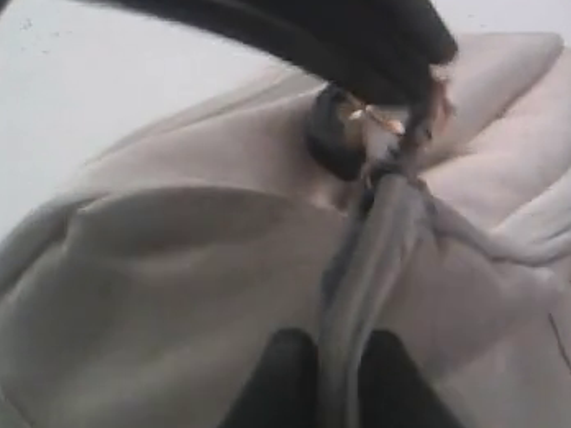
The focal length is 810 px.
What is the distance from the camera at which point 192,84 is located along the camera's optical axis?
1.521ft

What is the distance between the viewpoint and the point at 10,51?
1.432 feet

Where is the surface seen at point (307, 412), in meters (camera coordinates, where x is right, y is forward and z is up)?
(0.003, 0.099, -0.024)

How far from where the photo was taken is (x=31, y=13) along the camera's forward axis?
1.510 feet

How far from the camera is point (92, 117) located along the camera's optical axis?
0.425 meters

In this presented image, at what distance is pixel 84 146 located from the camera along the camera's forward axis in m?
0.412

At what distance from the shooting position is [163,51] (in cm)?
47.3

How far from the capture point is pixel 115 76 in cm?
44.8

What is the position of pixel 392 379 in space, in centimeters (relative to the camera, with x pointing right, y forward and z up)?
(1.3, 10.0, -2.0)

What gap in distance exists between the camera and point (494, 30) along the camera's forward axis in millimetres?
601

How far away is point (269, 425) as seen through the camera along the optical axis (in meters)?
0.091
